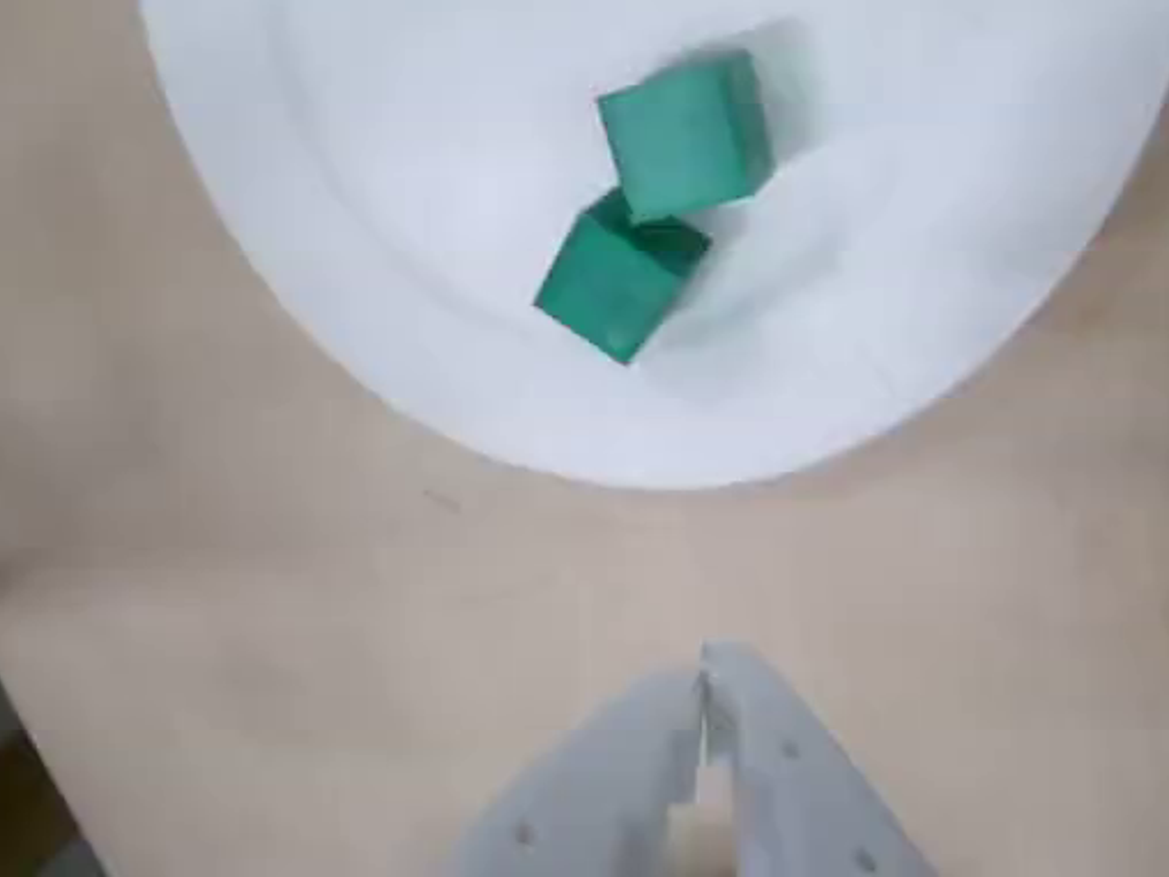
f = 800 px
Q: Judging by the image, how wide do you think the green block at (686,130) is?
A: 2.7 cm
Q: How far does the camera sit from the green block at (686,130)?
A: 13.4 cm
